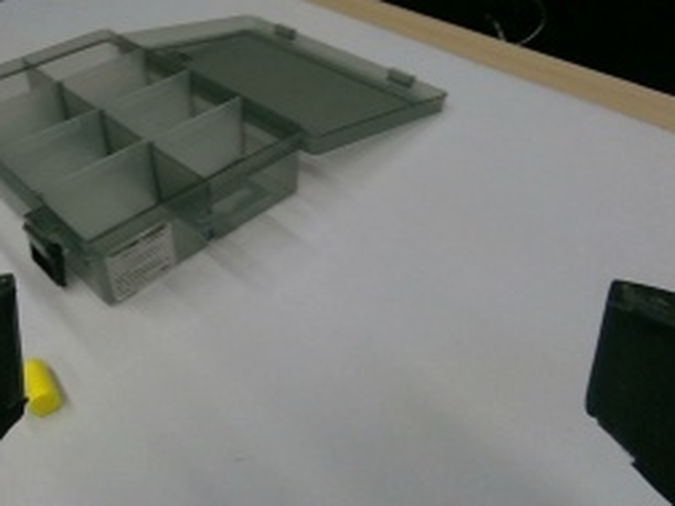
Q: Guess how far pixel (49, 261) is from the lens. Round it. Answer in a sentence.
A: Its depth is about 10 inches.
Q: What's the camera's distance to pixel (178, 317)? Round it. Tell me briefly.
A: 10 inches.
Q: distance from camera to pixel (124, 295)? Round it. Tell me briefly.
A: Maybe 10 inches.
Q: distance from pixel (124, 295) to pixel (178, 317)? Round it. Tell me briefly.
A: Around 1 inch, point to point.
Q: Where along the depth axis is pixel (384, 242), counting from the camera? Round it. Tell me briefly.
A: Looks like 12 inches.
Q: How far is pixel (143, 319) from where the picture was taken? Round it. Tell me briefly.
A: 10 inches, roughly.
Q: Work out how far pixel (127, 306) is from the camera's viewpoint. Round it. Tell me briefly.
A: Somewhere near 10 inches.
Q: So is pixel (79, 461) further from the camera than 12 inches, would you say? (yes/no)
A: no
